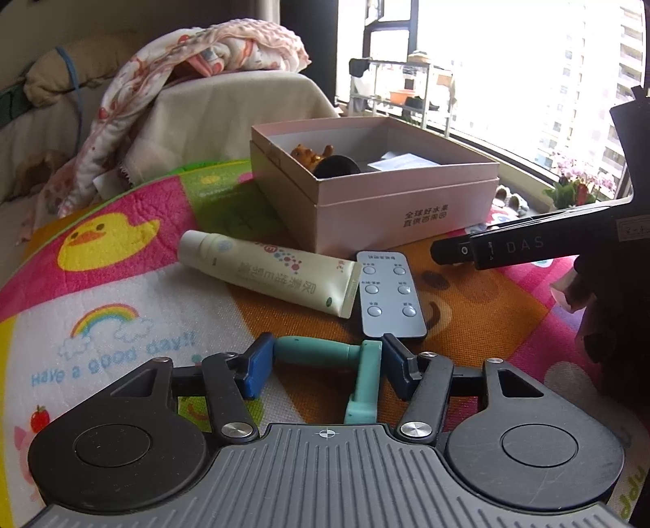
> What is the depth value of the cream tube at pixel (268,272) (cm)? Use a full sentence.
The distance between the lens and the cream tube at pixel (268,272) is 18.8cm.
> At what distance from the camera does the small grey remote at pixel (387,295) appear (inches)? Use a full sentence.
The z-distance from the camera to the small grey remote at pixel (387,295) is 7.4in.
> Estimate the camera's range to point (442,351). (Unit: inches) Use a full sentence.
In this image, the depth of point (442,351) is roughly 6.3in.
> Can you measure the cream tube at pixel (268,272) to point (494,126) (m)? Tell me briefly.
Straight-line distance, the cream tube at pixel (268,272) to point (494,126): 2.422m.
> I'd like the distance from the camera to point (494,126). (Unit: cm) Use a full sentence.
The distance between the lens and point (494,126) is 189.6cm.
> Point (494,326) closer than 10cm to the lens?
No.
